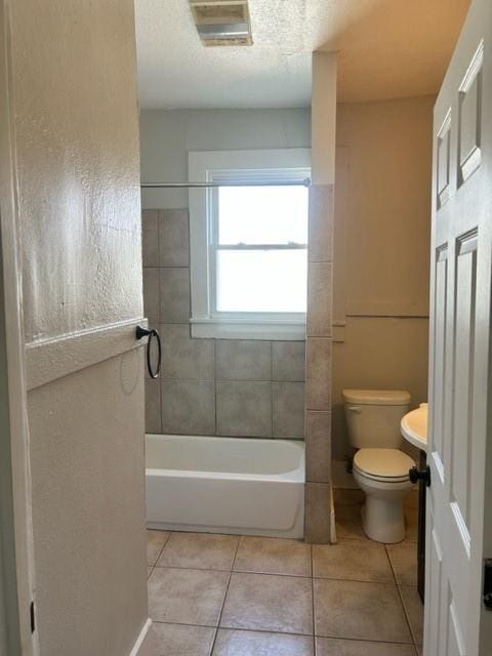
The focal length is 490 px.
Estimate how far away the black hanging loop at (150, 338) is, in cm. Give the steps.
Edge pixels: (139, 325), (157, 378)
True size ≈ 18.7 cm
Size in the image = √((157 − 139)² + (378 − 325)²) = 56 px
Distance = focal length × true size ÷ size in the image = 490 × 18.7 ÷ 56 = 163.6 cm
